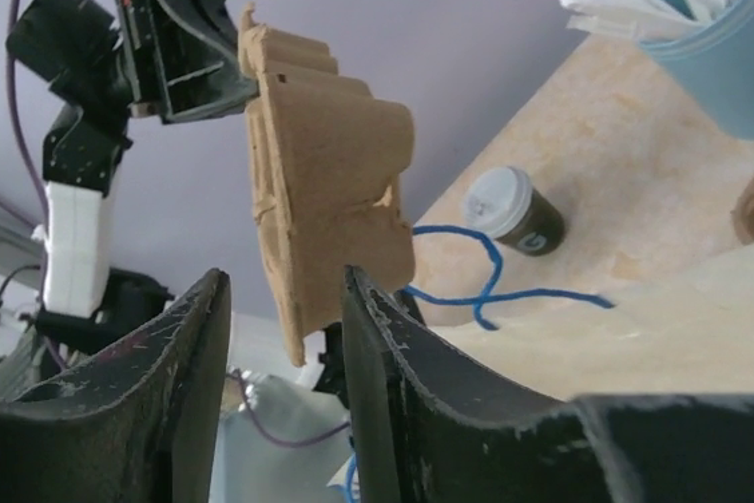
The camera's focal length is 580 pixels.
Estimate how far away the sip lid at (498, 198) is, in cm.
64.5
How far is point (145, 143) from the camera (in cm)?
87.4
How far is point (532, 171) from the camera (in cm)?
76.5
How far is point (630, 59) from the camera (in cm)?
72.0
